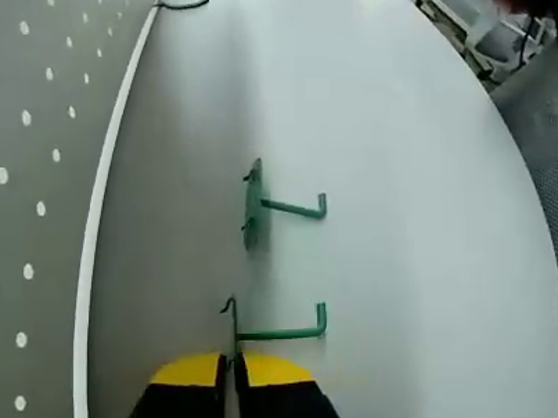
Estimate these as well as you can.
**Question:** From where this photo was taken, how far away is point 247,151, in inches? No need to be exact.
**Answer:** 7 inches.

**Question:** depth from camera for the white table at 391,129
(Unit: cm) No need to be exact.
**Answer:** 19 centimeters.

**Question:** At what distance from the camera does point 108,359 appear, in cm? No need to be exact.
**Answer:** 11 centimeters.

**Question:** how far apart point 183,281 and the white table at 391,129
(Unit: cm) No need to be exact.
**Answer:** 17 centimeters.

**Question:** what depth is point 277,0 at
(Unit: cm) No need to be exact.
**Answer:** 27 centimeters.

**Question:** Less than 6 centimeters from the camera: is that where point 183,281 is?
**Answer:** No.

